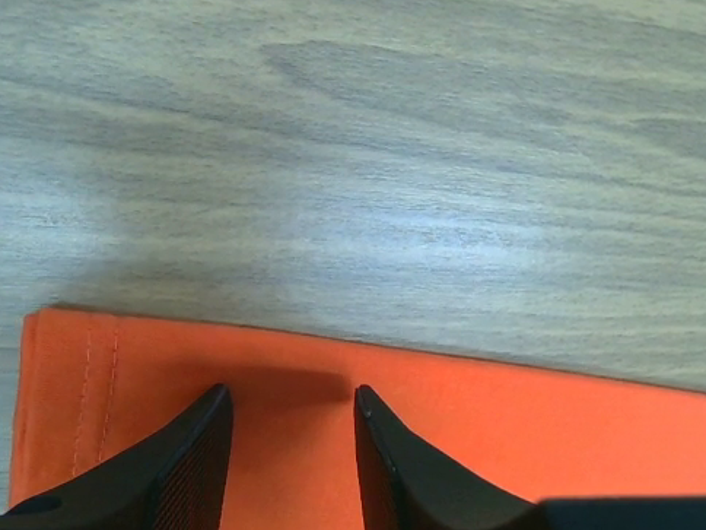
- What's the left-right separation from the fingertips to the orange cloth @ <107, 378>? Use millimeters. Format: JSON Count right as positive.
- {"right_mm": -46}
